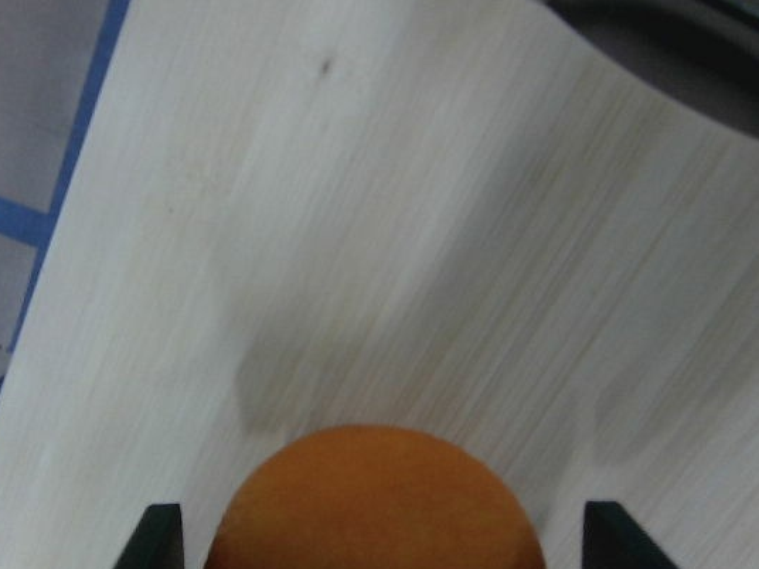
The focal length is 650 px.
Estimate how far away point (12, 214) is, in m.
0.161
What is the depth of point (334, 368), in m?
0.158
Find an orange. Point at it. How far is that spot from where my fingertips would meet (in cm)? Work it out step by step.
Where the fingertips would meet: pixel (376, 520), depth ~ 16.0 cm
Orange: pixel (364, 524), depth ~ 11.8 cm
Ahead = object depth - fingertip depth = 11.8 - 16.0 = -4.2 cm
Right of the fingertips ~ -0.5 cm
Down from the fingertips ~ -1.5 cm
Straight-line distance = sqrt(ahead**2 + right**2 + down**2) = sqrt((-4.2)**2 + (-0.5)**2 + (-1.5)**2) = 4.5 cm
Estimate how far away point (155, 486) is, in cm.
17.3
